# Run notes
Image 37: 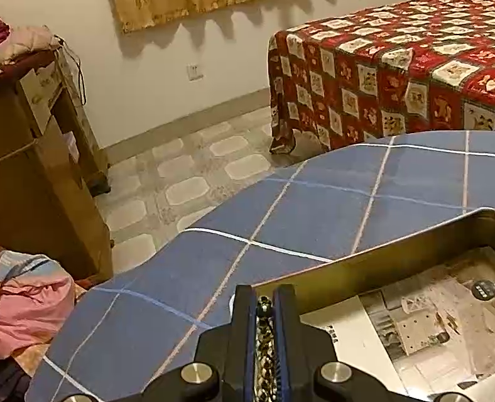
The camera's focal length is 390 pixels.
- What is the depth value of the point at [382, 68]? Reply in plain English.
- Around 809 mm.
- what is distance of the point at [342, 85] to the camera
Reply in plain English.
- 1009 mm.
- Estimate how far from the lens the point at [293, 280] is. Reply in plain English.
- 241 mm from the camera.
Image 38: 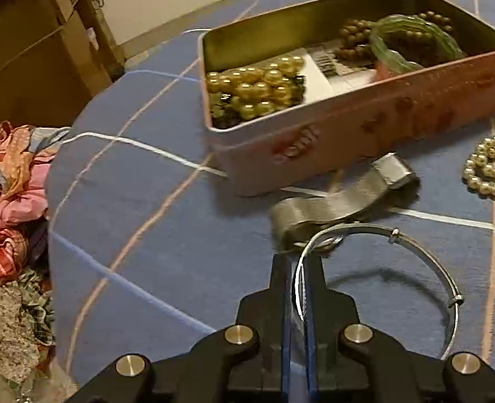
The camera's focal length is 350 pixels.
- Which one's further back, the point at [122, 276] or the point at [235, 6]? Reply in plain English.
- The farther one is the point at [235, 6].
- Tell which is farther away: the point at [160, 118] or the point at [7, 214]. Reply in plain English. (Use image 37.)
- Probably the point at [160, 118].
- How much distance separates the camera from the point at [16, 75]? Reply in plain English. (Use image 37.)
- 845 mm, roughly.
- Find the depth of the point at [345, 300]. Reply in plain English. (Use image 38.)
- 88 mm, roughly.
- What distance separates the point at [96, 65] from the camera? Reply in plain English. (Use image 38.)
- 1207 mm, roughly.
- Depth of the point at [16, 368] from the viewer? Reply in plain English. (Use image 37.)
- About 785 mm from the camera.
